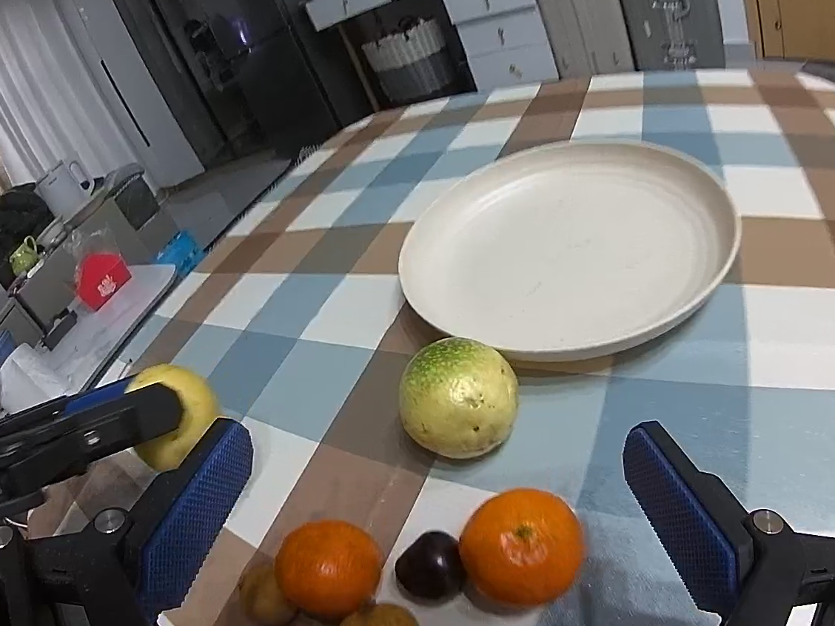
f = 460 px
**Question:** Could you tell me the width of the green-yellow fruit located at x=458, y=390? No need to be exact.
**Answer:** Around 5 cm.

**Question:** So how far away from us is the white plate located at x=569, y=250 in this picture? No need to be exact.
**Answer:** Around 26 cm.

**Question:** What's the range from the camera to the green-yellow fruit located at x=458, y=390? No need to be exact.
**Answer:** Around 16 cm.

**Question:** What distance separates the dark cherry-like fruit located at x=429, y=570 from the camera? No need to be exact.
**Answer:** Around 14 cm.

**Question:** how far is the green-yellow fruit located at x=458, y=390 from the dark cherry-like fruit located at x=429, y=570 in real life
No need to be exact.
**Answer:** Around 7 cm.

